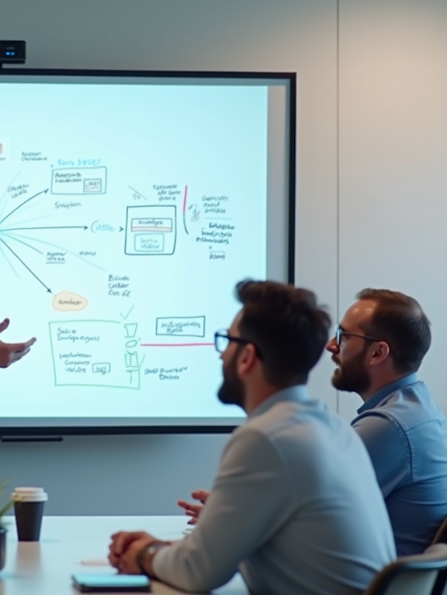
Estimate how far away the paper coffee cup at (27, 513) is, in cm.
349.5
